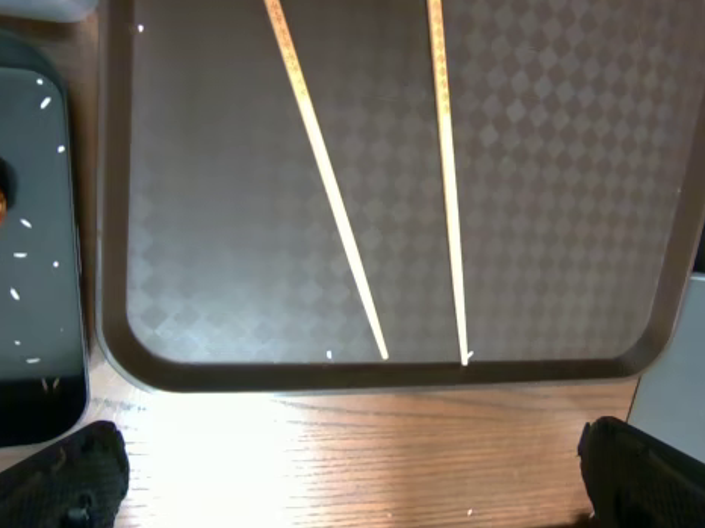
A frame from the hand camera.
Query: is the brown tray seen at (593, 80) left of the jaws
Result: No.
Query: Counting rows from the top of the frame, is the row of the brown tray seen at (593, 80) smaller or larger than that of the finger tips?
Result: The row number is smaller for the brown tray seen at (593, 80).
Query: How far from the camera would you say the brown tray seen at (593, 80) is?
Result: The z-distance from the camera to the brown tray seen at (593, 80) is 329 millimeters.
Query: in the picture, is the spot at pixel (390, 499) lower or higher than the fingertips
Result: The spot at pixel (390, 499) is lower in the picture.
